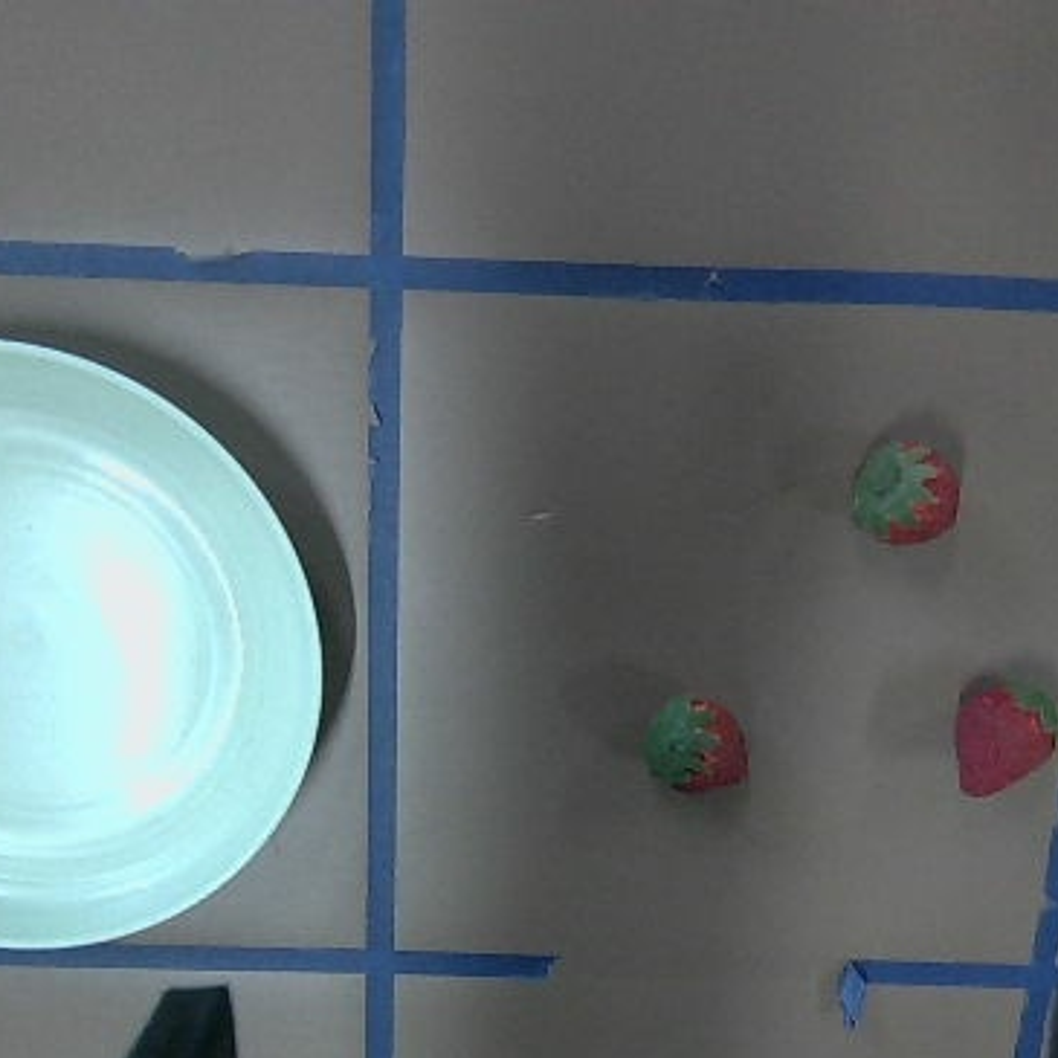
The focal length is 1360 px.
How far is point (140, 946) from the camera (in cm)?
47.9
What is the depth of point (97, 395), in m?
0.41
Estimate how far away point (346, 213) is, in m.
0.40
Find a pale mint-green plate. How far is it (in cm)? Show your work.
Pixel: (1, 639)
Edges: (1, 343), (1, 946)
Apparent span = 946 - 343 = 603 px
True span ≈ 19.8 cm
Distance from the camera = focal length * true span / apparent span = 1360 * 19.8 / 603 = 44.7 cm
